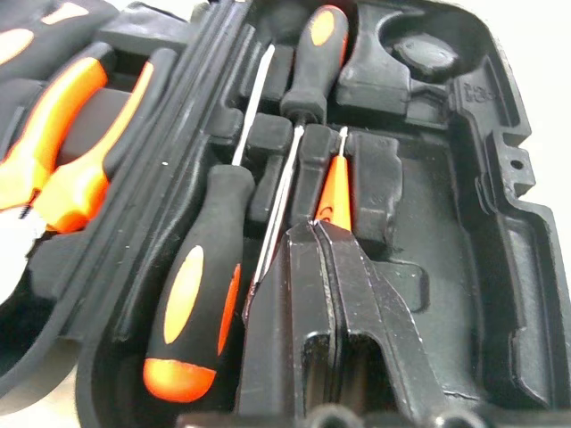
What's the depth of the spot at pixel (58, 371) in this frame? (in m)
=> 0.103 m.
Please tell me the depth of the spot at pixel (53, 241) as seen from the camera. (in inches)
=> 4.6 in.
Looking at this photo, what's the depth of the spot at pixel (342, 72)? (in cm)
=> 17.3 cm.
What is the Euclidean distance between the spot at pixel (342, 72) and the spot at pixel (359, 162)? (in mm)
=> 57 mm.
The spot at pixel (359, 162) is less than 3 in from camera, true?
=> No.
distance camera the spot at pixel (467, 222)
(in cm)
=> 14.6 cm.
